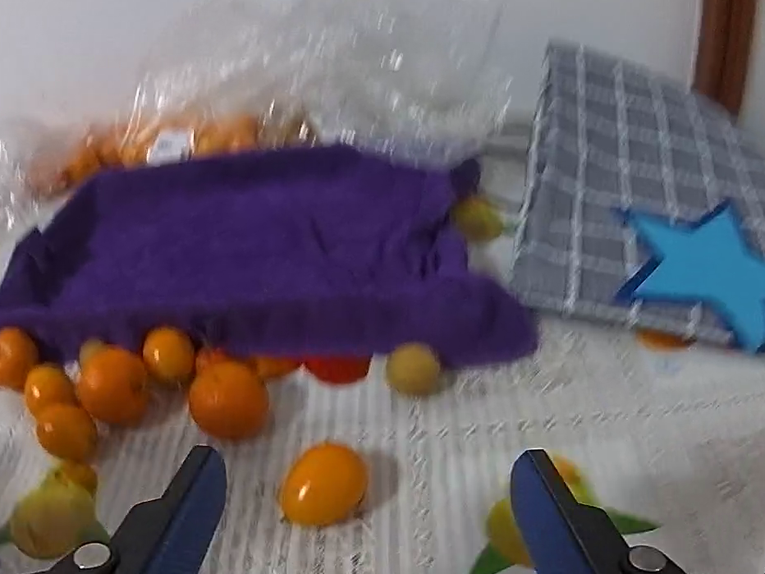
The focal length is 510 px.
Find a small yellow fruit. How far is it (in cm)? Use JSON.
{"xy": [414, 368], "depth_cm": 25.3}
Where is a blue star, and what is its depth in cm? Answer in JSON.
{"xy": [701, 260], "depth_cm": 28.8}
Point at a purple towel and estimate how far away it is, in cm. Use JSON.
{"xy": [300, 250], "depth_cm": 35.5}
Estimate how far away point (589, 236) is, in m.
0.319
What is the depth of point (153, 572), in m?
0.071
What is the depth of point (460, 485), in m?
0.222
